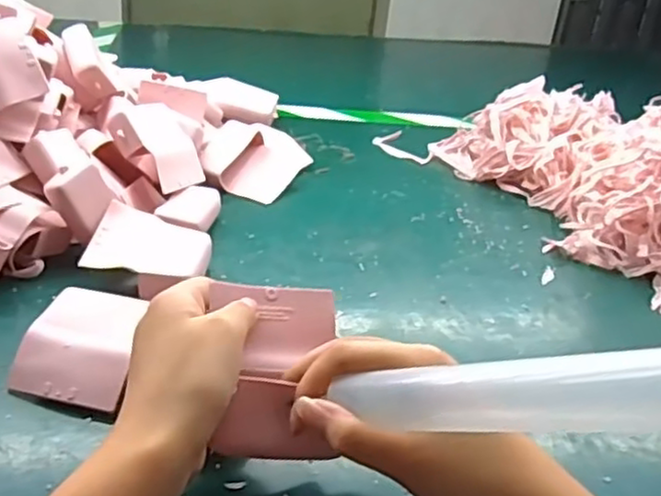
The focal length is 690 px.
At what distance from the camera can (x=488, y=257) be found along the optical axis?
1.992 feet

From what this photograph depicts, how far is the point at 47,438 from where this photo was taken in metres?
0.371

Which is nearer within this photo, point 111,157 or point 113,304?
point 113,304

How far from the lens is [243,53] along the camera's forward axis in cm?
196.5

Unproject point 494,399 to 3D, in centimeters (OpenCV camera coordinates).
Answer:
(6.2, 5.7, 27.5)

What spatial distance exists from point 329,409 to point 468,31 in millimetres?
1801

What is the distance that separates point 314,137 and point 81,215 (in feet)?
1.208

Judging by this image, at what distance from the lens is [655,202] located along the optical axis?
1.964ft

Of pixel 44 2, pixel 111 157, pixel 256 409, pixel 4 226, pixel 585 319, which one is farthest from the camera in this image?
pixel 44 2

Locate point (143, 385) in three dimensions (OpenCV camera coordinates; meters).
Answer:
(-0.083, 0.060, 0.303)

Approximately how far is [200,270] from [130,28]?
1532 millimetres

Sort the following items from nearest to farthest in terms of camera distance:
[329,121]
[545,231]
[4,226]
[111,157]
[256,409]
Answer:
[256,409] < [4,226] < [111,157] < [545,231] < [329,121]

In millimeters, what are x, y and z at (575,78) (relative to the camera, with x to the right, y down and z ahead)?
(651, -456, 1904)

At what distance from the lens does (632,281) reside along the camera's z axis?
60.2cm

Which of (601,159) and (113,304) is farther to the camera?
(601,159)

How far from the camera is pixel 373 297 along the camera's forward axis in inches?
20.93

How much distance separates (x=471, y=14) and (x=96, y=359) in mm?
1745

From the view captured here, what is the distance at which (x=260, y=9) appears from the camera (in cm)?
203.1

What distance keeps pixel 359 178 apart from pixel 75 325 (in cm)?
37.8

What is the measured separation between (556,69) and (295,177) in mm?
1475

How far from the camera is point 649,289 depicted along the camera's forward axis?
23.22 inches

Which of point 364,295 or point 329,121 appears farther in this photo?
point 329,121

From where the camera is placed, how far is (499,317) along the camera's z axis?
528 millimetres
